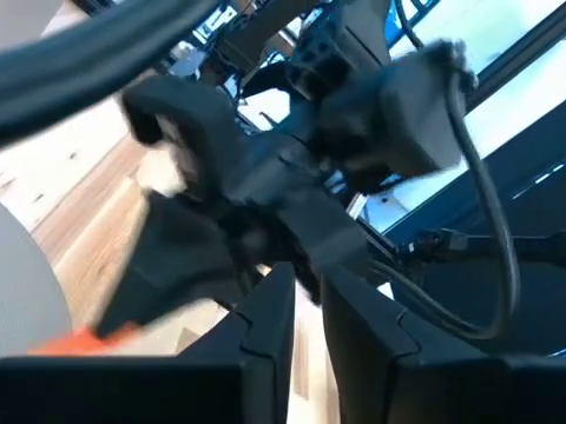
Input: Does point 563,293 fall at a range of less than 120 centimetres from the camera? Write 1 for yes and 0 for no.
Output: 0
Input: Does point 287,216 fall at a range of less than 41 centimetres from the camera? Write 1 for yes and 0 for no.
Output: 1
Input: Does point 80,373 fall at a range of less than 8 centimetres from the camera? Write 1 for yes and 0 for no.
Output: 1
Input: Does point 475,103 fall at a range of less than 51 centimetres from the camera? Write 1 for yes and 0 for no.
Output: 0
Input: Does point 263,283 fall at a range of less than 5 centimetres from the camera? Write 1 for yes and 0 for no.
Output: 0
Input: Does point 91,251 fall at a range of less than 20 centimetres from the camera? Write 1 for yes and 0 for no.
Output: 0
